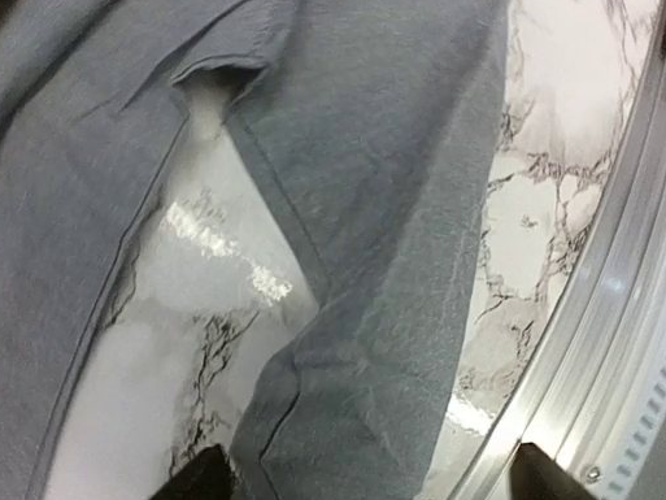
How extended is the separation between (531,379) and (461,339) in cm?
4.6

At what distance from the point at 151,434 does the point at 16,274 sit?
2.93 inches

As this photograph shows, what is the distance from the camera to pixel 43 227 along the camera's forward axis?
13.2cm

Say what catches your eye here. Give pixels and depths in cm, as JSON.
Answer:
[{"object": "rail", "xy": [590, 313], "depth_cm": 19.0}]

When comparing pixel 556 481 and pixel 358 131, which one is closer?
pixel 556 481

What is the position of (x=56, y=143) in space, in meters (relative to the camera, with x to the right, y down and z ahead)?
(-0.101, -0.038, 0.134)

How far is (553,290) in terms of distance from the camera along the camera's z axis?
0.603 ft

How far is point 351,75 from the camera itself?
16.6 cm

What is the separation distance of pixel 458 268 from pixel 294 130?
0.267 ft

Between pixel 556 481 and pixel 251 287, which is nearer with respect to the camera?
pixel 556 481

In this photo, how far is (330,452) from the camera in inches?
5.47

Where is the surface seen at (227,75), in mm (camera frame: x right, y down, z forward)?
(-40, -65, 152)

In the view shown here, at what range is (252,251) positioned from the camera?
0.501 feet

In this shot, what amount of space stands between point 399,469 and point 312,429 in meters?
0.04

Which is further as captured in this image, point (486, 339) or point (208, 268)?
point (486, 339)

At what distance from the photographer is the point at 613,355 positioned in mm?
193

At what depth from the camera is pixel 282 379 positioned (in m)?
0.15

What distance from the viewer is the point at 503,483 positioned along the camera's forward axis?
0.564 ft
